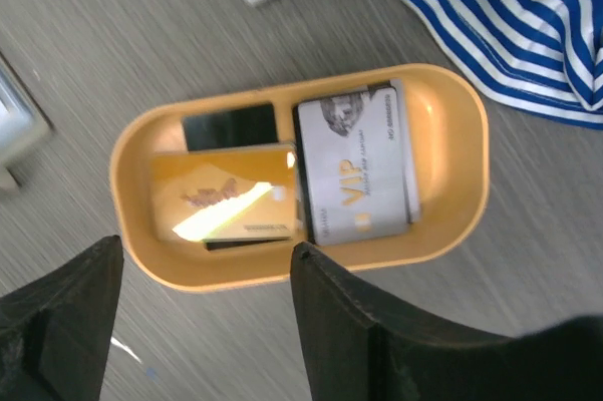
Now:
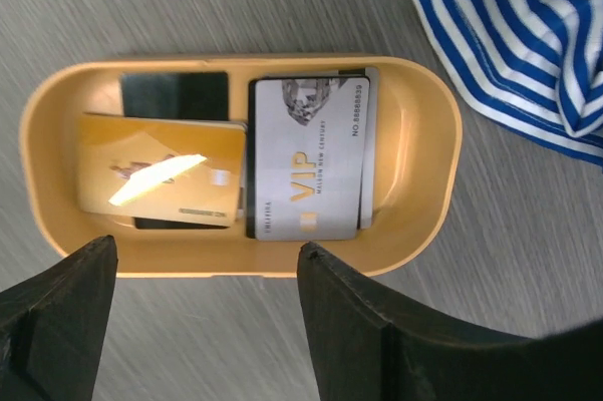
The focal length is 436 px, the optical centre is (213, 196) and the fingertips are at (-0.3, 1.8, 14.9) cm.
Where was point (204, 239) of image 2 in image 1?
[269, 251]
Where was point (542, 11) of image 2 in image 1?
[534, 8]
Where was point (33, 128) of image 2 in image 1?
[119, 171]
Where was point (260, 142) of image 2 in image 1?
[308, 157]
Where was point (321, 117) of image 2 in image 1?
[359, 127]
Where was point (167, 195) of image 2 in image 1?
[232, 216]
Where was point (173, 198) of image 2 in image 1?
[238, 218]
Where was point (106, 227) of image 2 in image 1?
[182, 251]
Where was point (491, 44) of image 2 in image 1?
[496, 42]
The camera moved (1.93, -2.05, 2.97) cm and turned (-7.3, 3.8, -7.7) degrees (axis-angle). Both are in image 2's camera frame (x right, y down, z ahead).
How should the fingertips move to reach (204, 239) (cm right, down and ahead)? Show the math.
Match in image 1: (269, 251)
Lens distortion: small
Corrected for the turn = (269, 251) rotated by (7.3, -3.8, 7.7) degrees = (235, 200)
Parallax in y = 200 - 239 = -39 px
Pixels from centre = 200 - 196 = 4 px
Depth = (focal length * move down - pixels from centre * move ahead) / parallax = (436 * (-2.05) - 4 * 2.97) / (-39) = (-893.8 - 11.88) / (-39) = -905.68 / (-39) = 23.2 cm
Right of the camera = (x - centre x) * depth / focal length = (204 - 213) * 23.2 / 436 = -0.5 cm
Down from the camera = (y - centre y) * depth / focal length = (239 - 196) * 23.2 / 436 = 2.3 cm
Offset = (right, down, depth) - fingertips = (-0.5, 2.3, 23.2) - (-0.3, 1.8, 14.9) = (-0.2, 0.5, 8.3) cm
Between the fingers? no
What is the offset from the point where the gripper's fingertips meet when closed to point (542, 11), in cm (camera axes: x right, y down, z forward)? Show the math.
Match in image 1: (534, 8)
Lens distortion: small
Corrected for the turn = (534, 8) rotated by (7.3, -3.8, 7.7) degrees = (534, -6)
Parallax in y = -6 - 11 = -17 px
Pixels from centre = -6 - 196 = -202 px
Depth = (focal length * move down - pixels from centre * move ahead) / parallax = (436 * (-2.05) - (-202) * 2.97) / (-17) = (-893.8 - (-599.94)) / (-17) = -293.86 / (-17) = 17.3 cm
Right of the camera ~ 13.3 cm
Down from the camera ~ -7.5 cm
Offset = (right, down, depth) - fingertips = (13.3, -7.5, 17.3) - (-0.3, 1.8, 14.9) = (13.6, -9.3, 2.4) cm
Between the fingers? no
